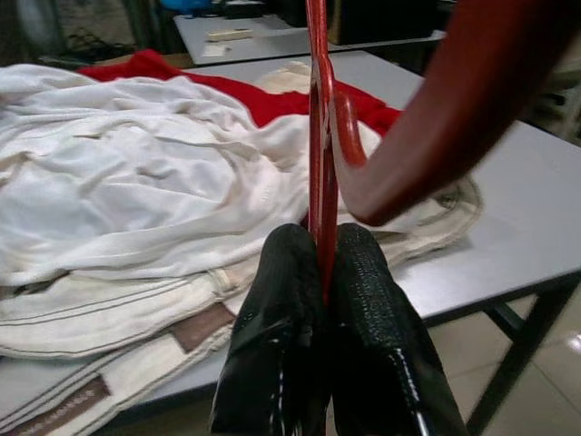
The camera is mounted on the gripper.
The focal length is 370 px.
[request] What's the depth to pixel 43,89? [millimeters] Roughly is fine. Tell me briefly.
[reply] Close to 314 mm.
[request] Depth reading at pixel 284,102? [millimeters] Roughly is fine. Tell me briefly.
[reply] It's roughly 455 mm from the lens.
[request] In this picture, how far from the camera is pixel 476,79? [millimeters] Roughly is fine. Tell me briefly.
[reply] Its depth is about 44 mm.
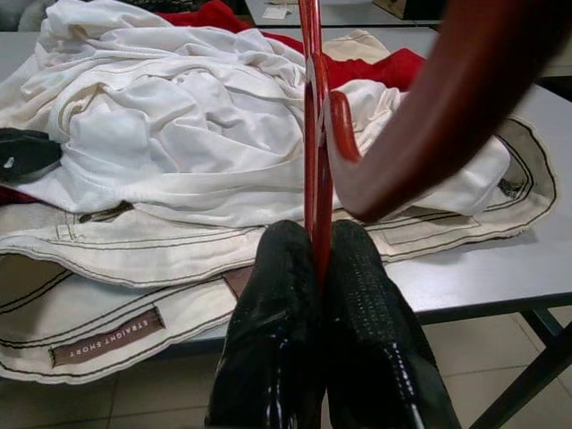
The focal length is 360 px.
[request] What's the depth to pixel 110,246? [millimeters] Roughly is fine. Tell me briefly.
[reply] Close to 216 mm.
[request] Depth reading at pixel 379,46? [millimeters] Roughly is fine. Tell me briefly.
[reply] It's roughly 569 mm from the lens.
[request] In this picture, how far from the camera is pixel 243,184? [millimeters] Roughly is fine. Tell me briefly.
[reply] Its depth is about 252 mm.
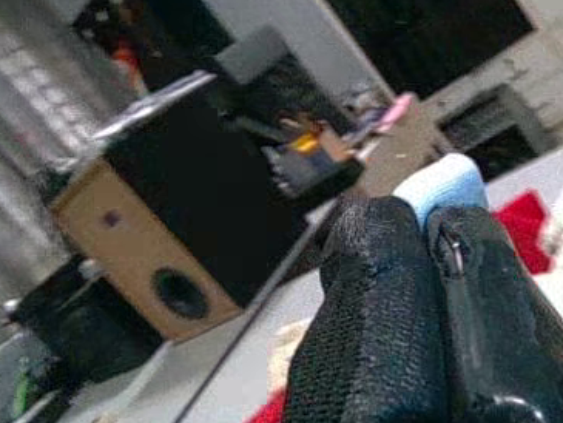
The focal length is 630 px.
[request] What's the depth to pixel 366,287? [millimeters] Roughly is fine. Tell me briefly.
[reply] Close to 70 mm.
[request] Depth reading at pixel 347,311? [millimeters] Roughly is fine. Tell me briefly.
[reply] It's roughly 69 mm from the lens.
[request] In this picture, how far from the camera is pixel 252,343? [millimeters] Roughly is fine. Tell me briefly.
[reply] Its depth is about 893 mm.
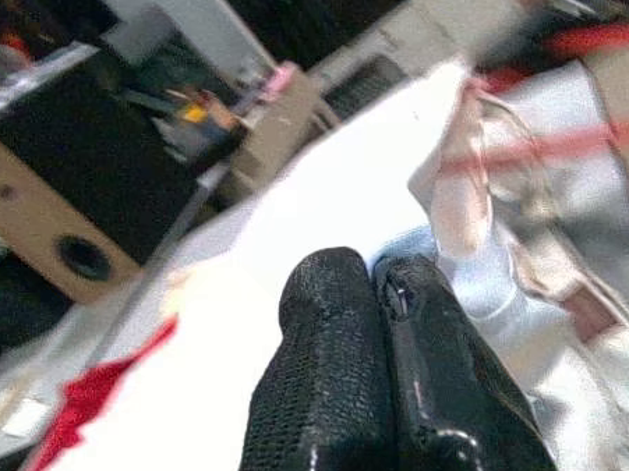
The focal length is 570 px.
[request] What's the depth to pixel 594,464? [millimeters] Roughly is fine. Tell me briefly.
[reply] Close to 211 mm.
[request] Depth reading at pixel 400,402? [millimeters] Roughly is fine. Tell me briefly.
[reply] It's roughly 62 mm from the lens.
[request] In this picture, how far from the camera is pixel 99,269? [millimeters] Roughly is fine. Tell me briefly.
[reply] Its depth is about 1007 mm.
